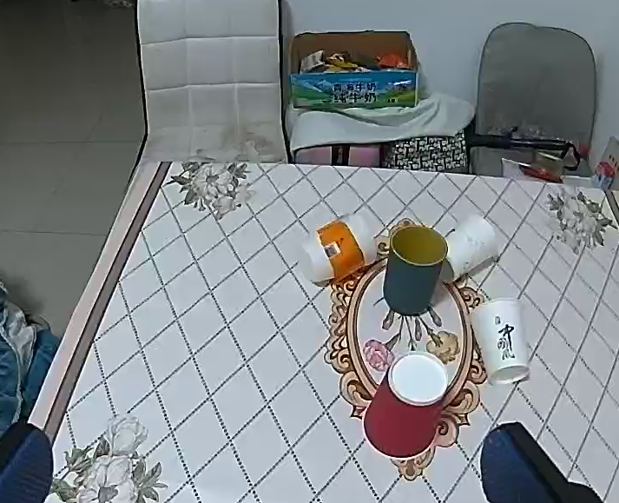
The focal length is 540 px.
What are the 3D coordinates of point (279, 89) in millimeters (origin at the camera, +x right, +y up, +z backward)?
(-84, 492, -1561)

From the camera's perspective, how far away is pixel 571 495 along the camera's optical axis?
82mm

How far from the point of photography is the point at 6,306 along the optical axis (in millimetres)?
1156

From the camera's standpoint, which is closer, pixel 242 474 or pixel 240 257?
pixel 242 474

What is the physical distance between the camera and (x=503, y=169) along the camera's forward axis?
1525mm

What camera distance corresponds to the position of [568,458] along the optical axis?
58.3 cm

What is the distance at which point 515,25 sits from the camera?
4.851 feet

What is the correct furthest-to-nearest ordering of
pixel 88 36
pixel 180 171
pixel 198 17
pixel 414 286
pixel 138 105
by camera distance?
pixel 88 36 > pixel 138 105 > pixel 198 17 > pixel 180 171 > pixel 414 286

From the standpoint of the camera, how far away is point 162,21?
4.643ft

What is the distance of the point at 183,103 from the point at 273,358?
111.6 centimetres

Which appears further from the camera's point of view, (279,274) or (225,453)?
(279,274)

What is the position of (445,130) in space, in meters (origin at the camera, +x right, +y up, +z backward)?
(0.398, 0.350, -1.488)

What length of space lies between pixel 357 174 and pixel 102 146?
182.3 cm

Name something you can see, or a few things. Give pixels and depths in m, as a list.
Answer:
- patterned table [244, 404]: 0.632 m
- dark teal cup [415, 269]: 0.665 m
- plain white cup [470, 245]: 0.762 m
- orange cup [335, 249]: 0.735 m
- red cup [404, 408]: 0.528 m
- white chair [214, 74]: 1.526 m

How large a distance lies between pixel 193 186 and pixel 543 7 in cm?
125.1

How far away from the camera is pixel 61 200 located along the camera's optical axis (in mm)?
2103

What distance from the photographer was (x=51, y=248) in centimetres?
189.2

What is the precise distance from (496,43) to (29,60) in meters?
3.084
